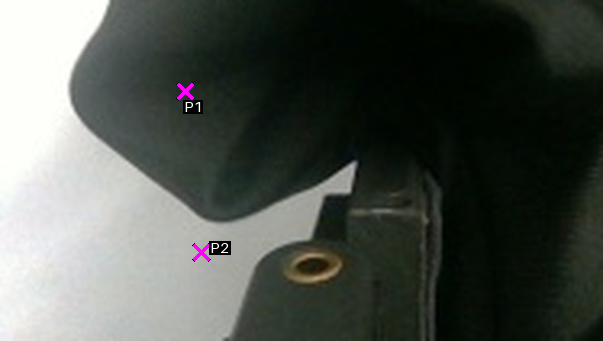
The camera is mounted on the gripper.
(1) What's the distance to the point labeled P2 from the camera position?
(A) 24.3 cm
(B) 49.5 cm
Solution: A
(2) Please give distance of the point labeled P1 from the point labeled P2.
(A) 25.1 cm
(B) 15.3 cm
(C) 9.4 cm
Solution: B
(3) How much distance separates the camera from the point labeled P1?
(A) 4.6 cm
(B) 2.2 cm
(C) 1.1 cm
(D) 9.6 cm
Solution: D
